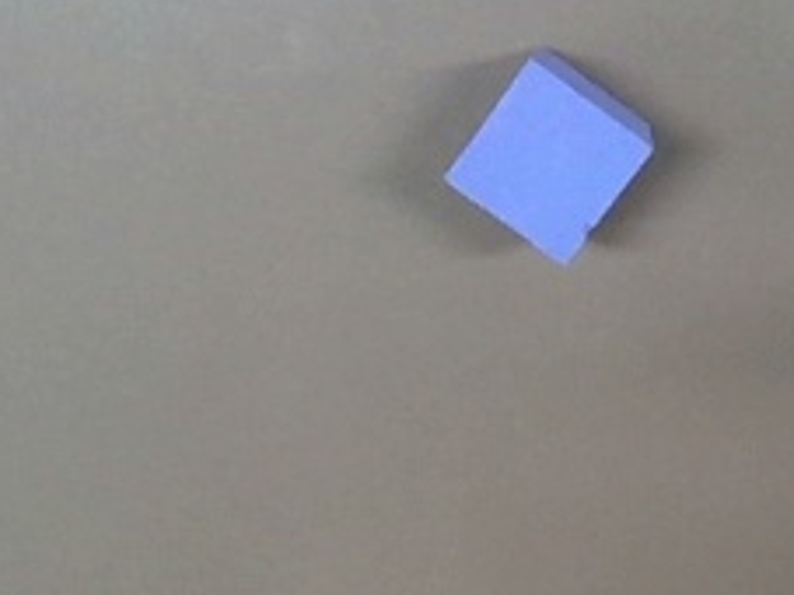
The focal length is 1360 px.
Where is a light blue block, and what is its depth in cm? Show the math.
Position in the image: (561, 145)
Edge pixels: (505, 221), (600, 92)
Span in pixels = √((600 - 505)² + (221 - 92)²) = 160 px
Real span ≈ 6.2 cm
Depth = focal length · real span / span in pixels = 1360 · 6.2 / 160 = 52.7 cm
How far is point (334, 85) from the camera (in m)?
0.587
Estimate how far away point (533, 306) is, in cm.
60.4
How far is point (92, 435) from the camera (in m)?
0.630
